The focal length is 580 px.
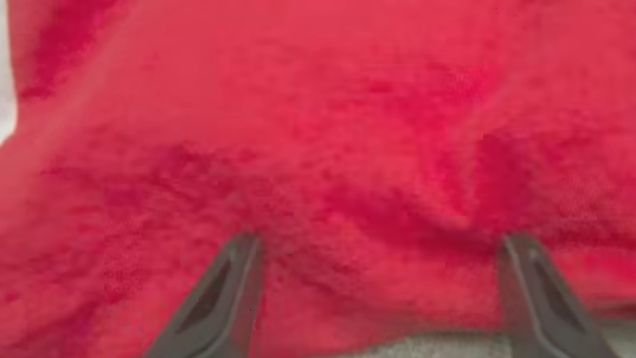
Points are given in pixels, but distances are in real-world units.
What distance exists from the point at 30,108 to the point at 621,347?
4.78 inches

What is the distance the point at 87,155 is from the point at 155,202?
14 millimetres

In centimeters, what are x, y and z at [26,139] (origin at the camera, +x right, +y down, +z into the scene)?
(-5.4, -0.7, 11.3)

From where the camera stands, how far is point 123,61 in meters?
0.115

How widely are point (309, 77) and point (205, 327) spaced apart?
5.0 centimetres

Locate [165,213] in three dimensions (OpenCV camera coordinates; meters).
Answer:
(-0.027, 0.006, 0.107)

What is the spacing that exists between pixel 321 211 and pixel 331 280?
0.040 feet

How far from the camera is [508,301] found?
90mm

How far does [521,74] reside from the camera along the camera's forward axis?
101 mm

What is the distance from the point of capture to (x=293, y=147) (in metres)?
0.105

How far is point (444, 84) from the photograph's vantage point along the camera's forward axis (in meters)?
0.108

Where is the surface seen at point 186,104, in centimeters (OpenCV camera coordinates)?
(-2.3, -1.3, 10.8)

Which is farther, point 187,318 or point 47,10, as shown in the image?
point 47,10

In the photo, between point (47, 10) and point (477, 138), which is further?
point (47, 10)

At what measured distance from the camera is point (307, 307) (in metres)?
0.104

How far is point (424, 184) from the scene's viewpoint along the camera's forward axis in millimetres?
101

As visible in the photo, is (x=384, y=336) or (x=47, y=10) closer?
(x=384, y=336)

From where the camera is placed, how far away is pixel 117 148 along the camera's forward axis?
10.5cm

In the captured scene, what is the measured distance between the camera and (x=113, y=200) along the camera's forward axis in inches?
4.16
